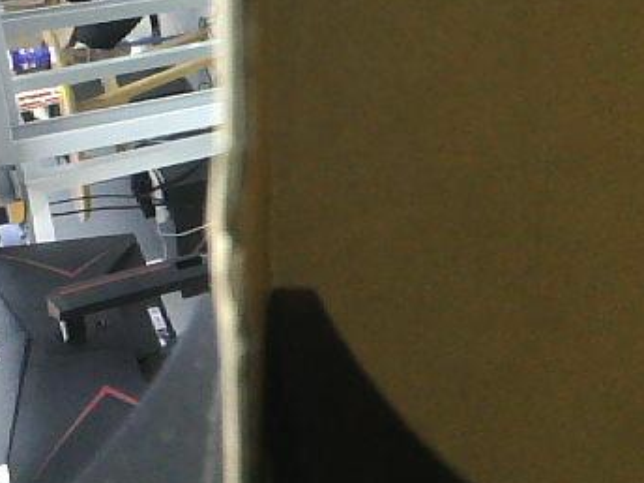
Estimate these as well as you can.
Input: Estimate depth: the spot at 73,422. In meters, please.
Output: 1.640 m
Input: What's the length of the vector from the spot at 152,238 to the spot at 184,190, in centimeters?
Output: 18.0 cm
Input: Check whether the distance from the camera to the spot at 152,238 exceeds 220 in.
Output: no
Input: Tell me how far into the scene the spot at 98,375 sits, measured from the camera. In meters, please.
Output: 1.714 m
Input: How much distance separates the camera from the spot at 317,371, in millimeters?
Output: 97 mm
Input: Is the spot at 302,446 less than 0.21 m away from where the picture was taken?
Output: yes
